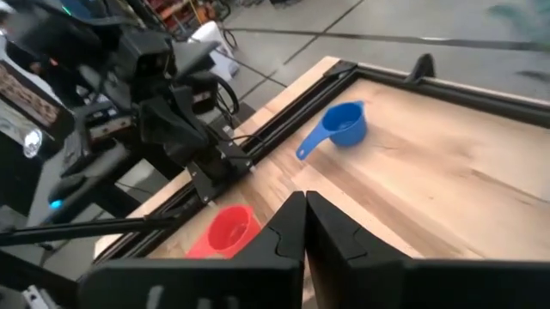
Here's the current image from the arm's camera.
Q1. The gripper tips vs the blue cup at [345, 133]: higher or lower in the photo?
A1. lower

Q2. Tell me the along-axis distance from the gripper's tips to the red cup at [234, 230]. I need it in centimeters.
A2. 28.8 cm

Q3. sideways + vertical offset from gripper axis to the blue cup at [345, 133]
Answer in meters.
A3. right: 0.099 m, down: 0.071 m

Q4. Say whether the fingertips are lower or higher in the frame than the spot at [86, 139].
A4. lower

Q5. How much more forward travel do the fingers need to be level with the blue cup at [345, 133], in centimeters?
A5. 35.2 cm

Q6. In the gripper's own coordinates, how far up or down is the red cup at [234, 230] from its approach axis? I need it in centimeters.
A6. down: 21.8 cm

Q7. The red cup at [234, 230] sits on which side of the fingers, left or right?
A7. left

